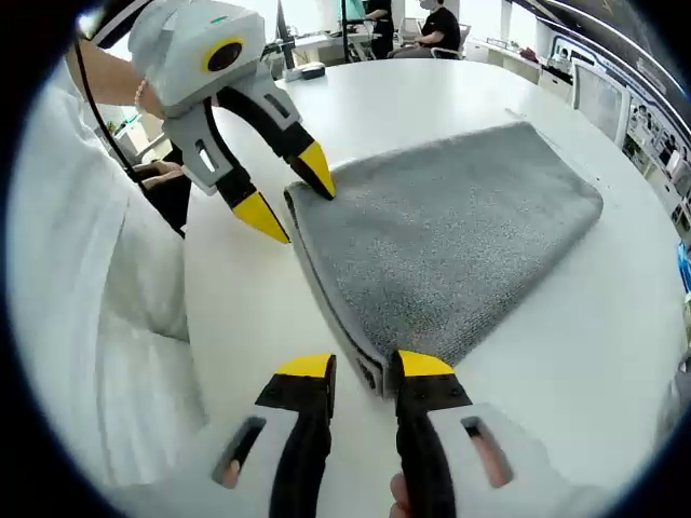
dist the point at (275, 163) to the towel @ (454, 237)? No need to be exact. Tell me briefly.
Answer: Best guess: 209 mm.
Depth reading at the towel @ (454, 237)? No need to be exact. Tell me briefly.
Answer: I'd say 156 mm.
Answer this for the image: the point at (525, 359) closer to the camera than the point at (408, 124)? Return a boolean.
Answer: True
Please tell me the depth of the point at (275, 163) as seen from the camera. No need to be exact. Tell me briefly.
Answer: 242 mm, roughly.
